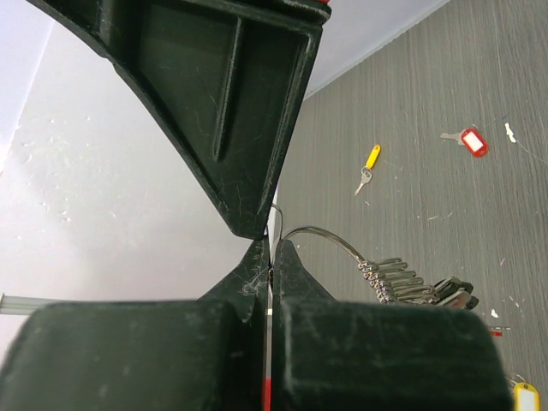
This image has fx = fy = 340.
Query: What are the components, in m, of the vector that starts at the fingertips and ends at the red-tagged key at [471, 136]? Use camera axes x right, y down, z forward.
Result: (0.284, -0.117, 0.326)
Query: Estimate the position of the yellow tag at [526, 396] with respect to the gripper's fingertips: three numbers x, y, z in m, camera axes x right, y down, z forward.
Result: (0.274, 0.187, 0.209)
